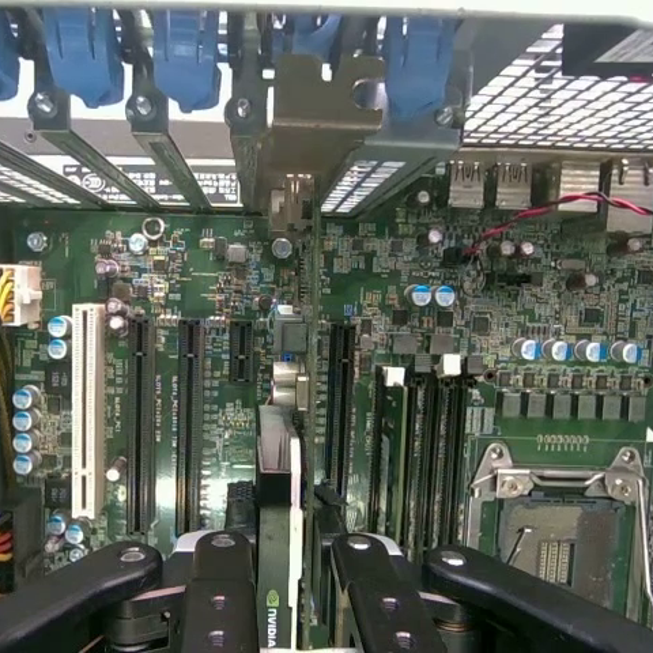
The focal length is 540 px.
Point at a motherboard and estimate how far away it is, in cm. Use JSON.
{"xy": [163, 257], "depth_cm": 22.0}
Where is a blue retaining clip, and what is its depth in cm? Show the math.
Position in the image: (79, 53)
Edge pixels: (49, 62), (118, 49)
Size in the image = √((118 − 49)² + (62 − 49)²) = 70 px
Physical size ≈ 1.3 cm
Distance = focal length × physical size ÷ size in the image = 540 × 1.3 ÷ 70 = 10.0 cm
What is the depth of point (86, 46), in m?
0.09
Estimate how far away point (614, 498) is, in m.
0.23
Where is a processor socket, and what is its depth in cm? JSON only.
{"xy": [562, 517], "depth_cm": 22.5}
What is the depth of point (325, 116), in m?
0.10
